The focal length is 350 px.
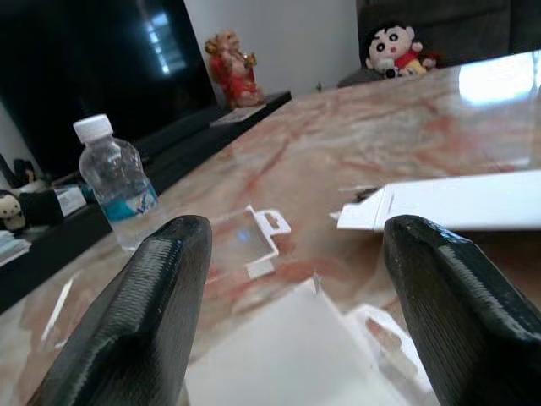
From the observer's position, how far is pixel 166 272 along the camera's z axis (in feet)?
0.214

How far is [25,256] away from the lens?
848 mm

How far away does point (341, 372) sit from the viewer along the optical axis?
0.492 ft

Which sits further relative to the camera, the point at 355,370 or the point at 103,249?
the point at 103,249

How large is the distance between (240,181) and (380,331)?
32.4cm

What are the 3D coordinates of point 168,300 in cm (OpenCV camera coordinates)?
(-1.9, 1.8, 6.2)

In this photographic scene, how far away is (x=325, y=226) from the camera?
0.991 feet

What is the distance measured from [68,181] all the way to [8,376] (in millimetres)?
1069

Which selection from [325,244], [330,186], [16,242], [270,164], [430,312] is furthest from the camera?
[16,242]

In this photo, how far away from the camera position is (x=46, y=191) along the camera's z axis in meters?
0.918

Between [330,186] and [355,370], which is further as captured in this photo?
[330,186]

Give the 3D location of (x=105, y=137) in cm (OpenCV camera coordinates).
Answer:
(-15.0, -5.7, 30.3)

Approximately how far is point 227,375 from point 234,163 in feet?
1.319

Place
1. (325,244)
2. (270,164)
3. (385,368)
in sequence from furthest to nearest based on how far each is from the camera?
(270,164)
(325,244)
(385,368)

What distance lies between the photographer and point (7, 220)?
1.045 meters

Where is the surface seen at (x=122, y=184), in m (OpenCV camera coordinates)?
(-0.138, -0.015, 0.312)

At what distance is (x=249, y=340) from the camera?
182mm

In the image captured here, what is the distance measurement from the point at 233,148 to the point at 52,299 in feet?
1.265

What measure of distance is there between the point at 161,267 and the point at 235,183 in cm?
39.6

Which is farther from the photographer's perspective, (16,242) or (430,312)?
(16,242)

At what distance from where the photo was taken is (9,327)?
29.3 centimetres

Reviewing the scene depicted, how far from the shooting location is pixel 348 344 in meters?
0.161

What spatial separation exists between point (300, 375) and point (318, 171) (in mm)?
293
